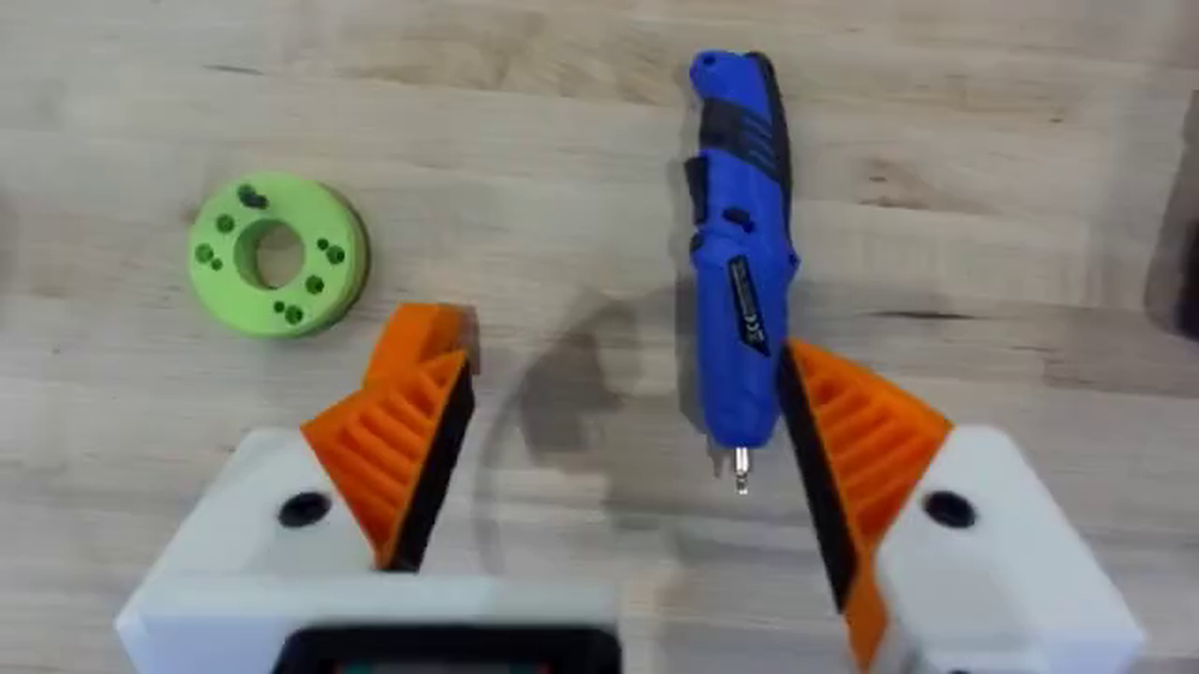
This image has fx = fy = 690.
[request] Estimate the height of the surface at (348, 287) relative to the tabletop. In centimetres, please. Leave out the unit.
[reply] 1.7
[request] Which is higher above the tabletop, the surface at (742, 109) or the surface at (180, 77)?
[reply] surface at (742, 109)
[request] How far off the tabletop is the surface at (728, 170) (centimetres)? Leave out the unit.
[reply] 3.6
